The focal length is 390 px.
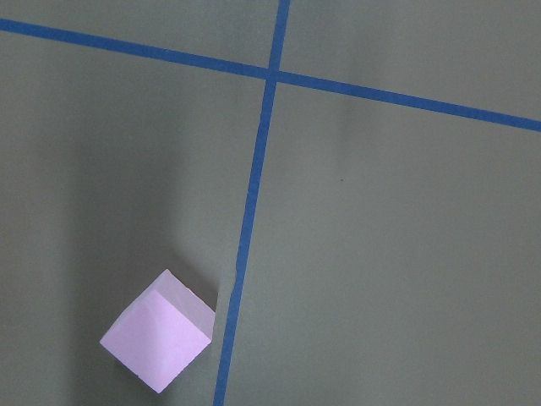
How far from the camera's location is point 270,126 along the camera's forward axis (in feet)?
1.177

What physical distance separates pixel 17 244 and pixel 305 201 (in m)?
0.264

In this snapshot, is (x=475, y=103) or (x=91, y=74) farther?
(x=475, y=103)

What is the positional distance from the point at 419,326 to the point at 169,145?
0.300 meters

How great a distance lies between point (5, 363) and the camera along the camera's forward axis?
0.358 meters

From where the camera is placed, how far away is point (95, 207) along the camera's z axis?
35.2 centimetres

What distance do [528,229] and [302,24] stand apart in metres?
0.300

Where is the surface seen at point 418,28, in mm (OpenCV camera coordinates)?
(137, -161, 362)

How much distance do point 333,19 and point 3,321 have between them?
1.337 ft

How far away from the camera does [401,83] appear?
14.39 inches

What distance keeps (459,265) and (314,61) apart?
244 mm

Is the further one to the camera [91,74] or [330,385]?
[330,385]

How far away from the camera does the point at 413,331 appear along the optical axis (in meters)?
0.389

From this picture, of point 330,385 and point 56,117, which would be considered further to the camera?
point 330,385

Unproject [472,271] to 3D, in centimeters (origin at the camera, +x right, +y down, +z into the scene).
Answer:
(20.2, 6.9, 38.9)

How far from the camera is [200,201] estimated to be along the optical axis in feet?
1.180

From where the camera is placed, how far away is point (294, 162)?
1.193ft

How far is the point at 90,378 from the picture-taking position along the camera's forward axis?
366mm

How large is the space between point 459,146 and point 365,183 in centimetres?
9.9

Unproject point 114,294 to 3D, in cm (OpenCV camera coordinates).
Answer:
(-14.5, 8.6, 36.1)

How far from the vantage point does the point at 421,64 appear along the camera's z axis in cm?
36.5
